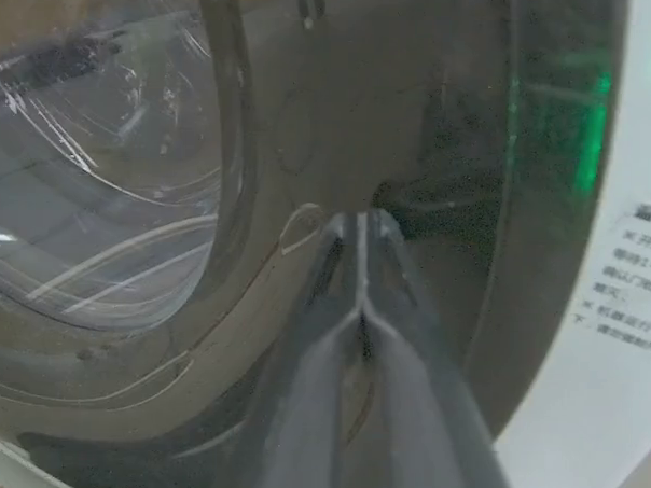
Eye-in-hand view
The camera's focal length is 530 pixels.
By my estimate, the point at (620, 460) is 20 cm from the camera.
The point at (631, 376) has a depth from the camera of 17 cm.
By my estimate, the point at (650, 69) is 12 cm from the camera.
The point at (620, 460) and the point at (650, 69) sit about 15 cm from each other.
Along the camera's viewing axis, the point at (590, 457) is 20 cm out.
The distance of the point at (590, 457) from the point at (631, 376) is about 5 cm.
